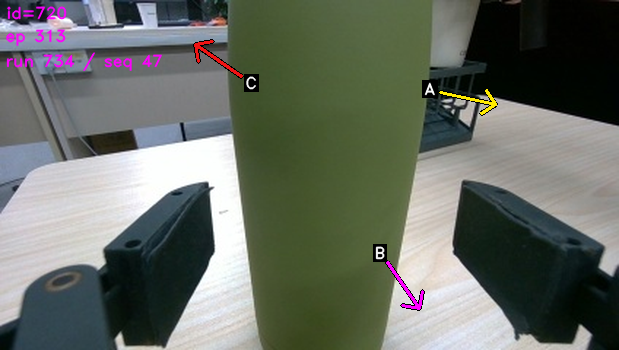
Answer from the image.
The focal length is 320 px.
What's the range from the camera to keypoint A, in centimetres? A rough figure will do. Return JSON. {"estimate_cm": 66}
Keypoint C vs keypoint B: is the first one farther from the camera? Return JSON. {"estimate": true}
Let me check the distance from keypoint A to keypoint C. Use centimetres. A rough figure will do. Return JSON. {"estimate_cm": 124}
